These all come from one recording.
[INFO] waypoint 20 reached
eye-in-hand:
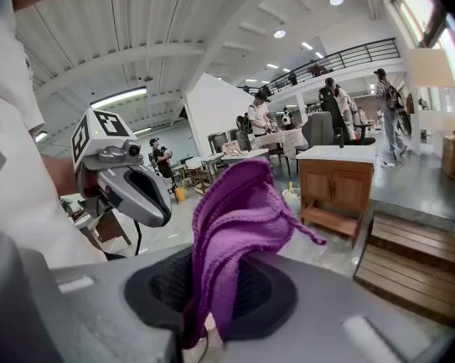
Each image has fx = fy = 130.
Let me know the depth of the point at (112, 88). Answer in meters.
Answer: Roughly 1.71 meters.
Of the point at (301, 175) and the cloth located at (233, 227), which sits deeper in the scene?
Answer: It's the point at (301, 175).
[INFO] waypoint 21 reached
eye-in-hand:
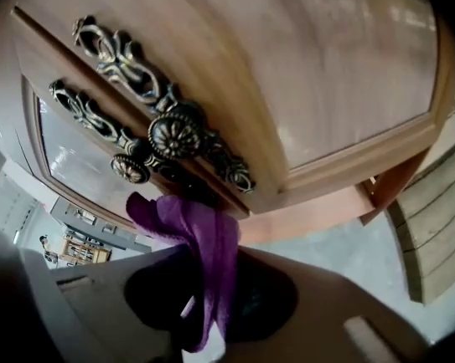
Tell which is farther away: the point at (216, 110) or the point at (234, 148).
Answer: The point at (234, 148) is further away.
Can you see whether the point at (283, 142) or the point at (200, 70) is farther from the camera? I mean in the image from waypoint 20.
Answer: The point at (200, 70), by depth.
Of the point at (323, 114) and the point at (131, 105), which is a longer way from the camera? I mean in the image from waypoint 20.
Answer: Farther: the point at (131, 105)
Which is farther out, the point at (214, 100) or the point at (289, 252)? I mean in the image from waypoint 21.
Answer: The point at (289, 252), it's more distant.
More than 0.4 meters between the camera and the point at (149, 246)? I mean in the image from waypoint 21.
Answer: yes
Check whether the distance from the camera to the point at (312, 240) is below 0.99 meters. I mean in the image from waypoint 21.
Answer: yes
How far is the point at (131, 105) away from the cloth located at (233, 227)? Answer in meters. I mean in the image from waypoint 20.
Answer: Roughly 4.55 meters in a straight line.
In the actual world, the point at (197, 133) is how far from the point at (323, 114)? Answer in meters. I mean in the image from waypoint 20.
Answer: Straight line: 3.08 meters.
